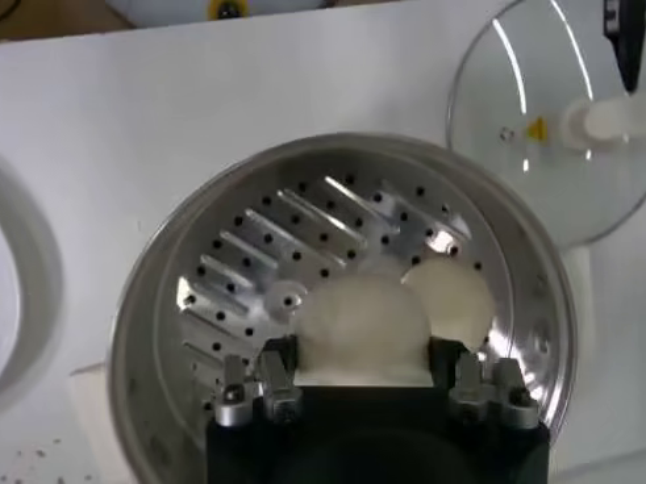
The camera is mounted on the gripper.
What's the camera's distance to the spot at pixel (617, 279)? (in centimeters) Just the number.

52.6

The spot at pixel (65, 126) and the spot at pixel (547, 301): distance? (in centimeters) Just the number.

45.6

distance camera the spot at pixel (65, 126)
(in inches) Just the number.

16.9

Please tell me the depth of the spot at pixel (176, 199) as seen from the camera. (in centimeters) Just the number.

45.2

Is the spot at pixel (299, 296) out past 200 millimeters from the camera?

yes

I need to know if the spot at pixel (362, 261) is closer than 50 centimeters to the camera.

yes

